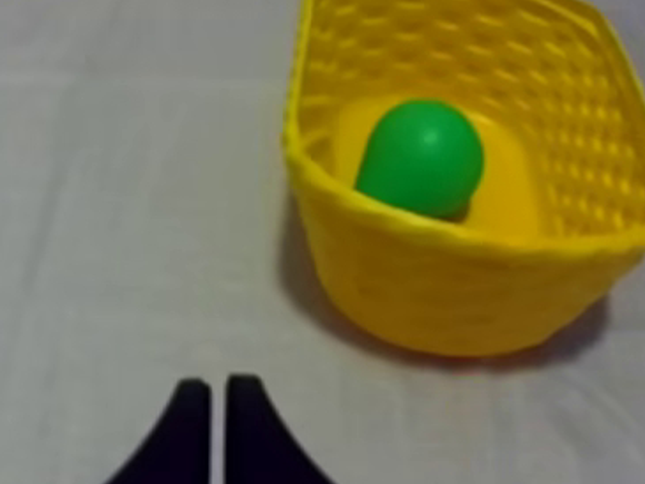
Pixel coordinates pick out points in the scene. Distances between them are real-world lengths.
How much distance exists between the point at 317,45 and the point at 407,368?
0.181m

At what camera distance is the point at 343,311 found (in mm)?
326

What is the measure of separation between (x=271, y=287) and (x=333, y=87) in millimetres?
137

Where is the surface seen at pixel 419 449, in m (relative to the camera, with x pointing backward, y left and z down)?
(-0.297, -0.045, 0.093)

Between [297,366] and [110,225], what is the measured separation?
0.417ft

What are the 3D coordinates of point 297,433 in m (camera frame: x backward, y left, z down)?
(-0.295, 0.010, 0.084)

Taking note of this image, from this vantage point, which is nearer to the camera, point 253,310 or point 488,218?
point 253,310

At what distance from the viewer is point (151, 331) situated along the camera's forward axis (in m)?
0.317

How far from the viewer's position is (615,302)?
0.365 metres

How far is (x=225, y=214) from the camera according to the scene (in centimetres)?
36.9

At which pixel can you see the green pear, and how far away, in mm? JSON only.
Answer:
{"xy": [423, 158], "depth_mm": 345}

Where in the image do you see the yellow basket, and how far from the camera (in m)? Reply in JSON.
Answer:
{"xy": [465, 295], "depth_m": 0.274}

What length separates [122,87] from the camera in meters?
0.425

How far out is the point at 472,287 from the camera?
0.878 ft

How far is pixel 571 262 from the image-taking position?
0.823 feet

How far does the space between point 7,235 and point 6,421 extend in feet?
0.358

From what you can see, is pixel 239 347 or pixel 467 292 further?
pixel 239 347

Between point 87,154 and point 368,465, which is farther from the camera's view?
point 87,154

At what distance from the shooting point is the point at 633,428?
0.316m
